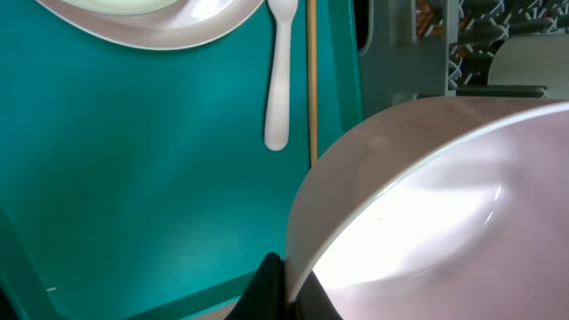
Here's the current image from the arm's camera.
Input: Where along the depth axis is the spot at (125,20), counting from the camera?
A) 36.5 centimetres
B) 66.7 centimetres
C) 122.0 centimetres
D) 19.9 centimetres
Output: D
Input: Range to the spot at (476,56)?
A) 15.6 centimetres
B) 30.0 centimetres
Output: B
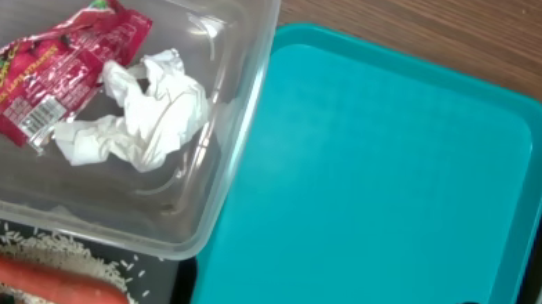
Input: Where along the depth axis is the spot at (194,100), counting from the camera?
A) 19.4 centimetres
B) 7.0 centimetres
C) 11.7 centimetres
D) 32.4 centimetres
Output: D
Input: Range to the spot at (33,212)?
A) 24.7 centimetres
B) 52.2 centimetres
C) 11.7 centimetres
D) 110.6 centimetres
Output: A
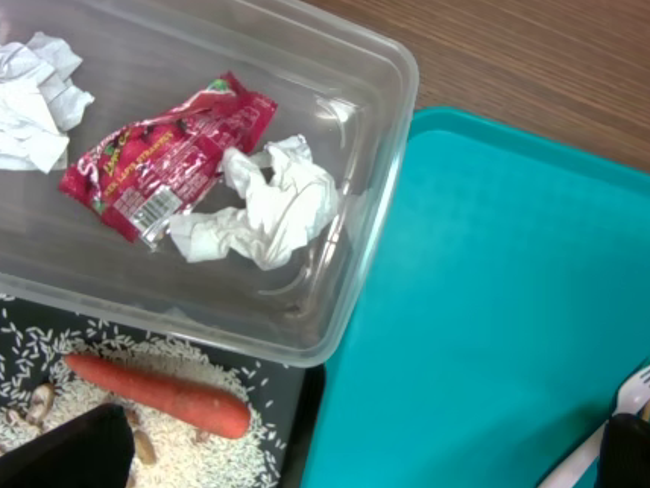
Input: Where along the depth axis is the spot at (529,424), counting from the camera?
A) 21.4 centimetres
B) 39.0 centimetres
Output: B
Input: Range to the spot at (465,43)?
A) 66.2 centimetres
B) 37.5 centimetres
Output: B
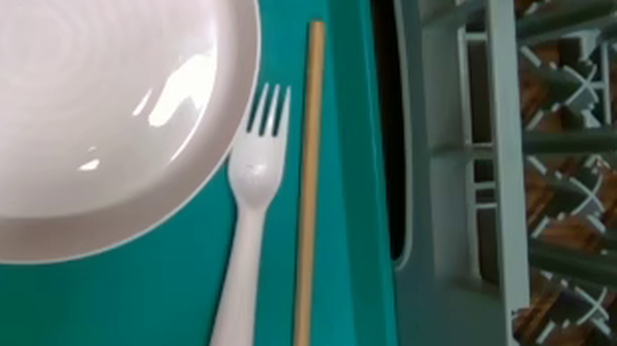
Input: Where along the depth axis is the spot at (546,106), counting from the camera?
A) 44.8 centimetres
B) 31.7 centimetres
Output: B
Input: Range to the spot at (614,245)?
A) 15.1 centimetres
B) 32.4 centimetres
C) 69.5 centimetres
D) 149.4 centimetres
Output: B
